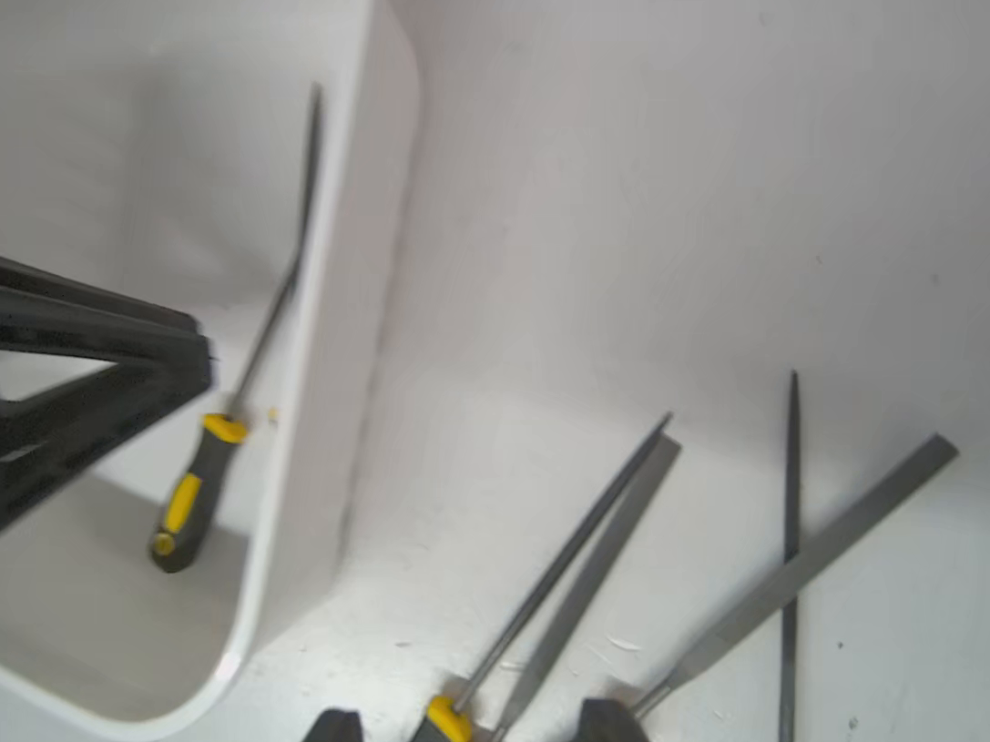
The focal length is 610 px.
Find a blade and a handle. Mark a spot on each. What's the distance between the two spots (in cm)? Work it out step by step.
Blade: pixel (644, 488), depth ~ 19.3 cm
Handle: pixel (188, 515), depth ~ 23.1 cm
Gap in the image plane ~ 15.8 cm
Depth gap = 23.1 - 19.3 = 3.8 cm
Distance = sqrt(gap in the image plane**2 + depth gap**2) = sqrt(15.8**2 + 3.8**2) = 16.3 cm
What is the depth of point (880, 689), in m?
0.169
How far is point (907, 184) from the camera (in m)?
0.176
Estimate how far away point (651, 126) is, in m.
0.201
